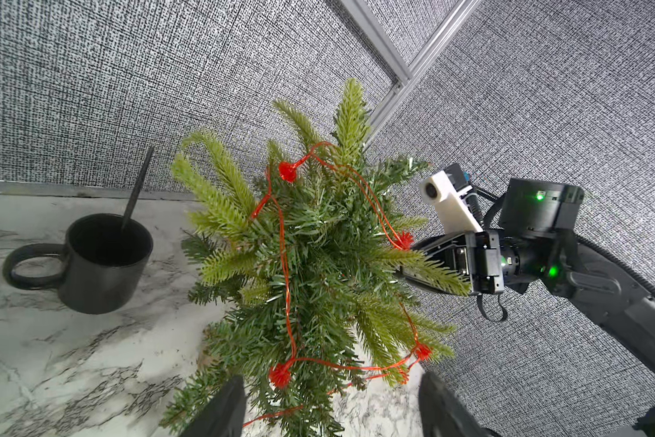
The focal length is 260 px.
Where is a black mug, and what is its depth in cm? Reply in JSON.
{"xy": [105, 253], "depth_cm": 34.7}
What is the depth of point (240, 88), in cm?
50.0
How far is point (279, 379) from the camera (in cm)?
22.0
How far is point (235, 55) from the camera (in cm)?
45.0
